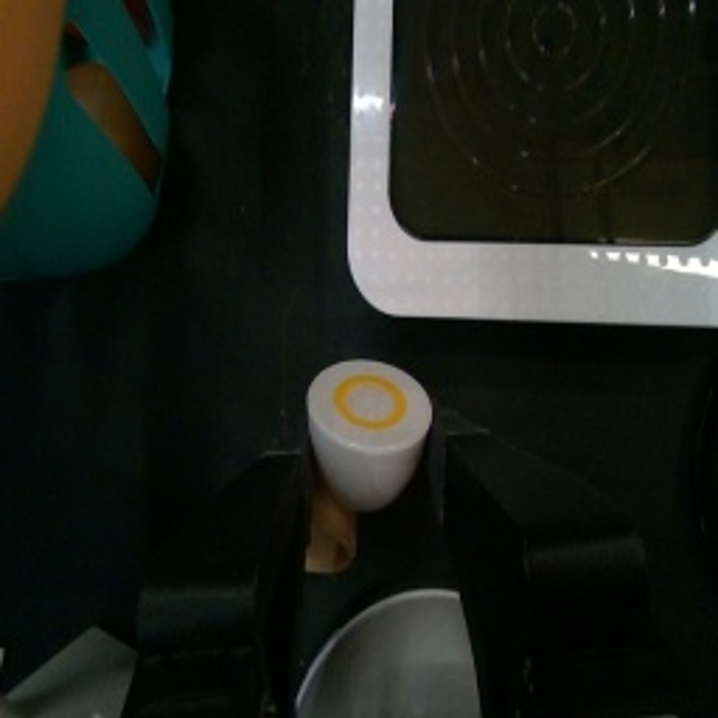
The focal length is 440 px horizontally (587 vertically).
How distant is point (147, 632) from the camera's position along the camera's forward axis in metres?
0.069

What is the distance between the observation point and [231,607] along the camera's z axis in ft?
0.227

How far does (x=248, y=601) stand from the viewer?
69 millimetres

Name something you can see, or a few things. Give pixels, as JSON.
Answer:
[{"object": "white scale", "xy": [534, 267]}]

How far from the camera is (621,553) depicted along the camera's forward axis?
0.072 meters

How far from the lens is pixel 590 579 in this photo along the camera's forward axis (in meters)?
0.071

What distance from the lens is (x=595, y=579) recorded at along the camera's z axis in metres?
0.072

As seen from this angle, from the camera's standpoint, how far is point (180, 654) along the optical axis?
69 mm
